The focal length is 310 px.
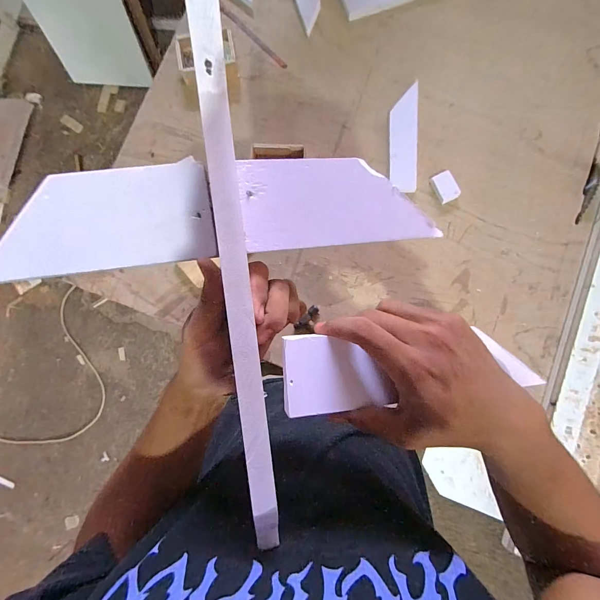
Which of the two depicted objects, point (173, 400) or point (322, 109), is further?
point (322, 109)

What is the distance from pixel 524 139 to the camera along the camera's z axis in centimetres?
69.3

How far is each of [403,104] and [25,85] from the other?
1.990 meters

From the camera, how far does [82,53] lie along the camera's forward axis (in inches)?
57.56

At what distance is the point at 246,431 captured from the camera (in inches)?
8.82

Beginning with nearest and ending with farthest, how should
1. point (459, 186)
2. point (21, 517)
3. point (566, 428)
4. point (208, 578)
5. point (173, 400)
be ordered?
point (208, 578) < point (173, 400) < point (566, 428) < point (459, 186) < point (21, 517)

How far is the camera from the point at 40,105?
1.533 metres

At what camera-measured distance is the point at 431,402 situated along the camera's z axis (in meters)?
0.220

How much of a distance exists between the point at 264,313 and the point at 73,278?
25.53 inches

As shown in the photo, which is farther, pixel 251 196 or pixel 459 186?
pixel 459 186

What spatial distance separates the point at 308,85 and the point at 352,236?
0.623 meters

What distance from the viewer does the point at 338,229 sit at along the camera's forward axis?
26.5 centimetres

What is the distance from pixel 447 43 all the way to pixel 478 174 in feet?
1.035

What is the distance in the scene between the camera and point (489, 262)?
0.660 meters

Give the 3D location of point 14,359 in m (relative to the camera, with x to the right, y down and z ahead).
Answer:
(-1.364, 0.287, 1.490)

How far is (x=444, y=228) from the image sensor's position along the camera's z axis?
66.6 centimetres

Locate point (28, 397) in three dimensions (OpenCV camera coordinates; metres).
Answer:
(-1.282, 0.460, 1.469)

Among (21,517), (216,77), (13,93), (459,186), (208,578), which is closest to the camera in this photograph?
(216,77)

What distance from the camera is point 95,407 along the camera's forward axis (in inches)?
56.00

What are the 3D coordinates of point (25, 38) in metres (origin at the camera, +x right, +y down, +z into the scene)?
(-1.370, -1.303, 1.556)

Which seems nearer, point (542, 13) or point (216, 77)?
point (216, 77)

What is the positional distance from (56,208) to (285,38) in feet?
2.466

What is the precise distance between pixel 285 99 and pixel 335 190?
1.932ft
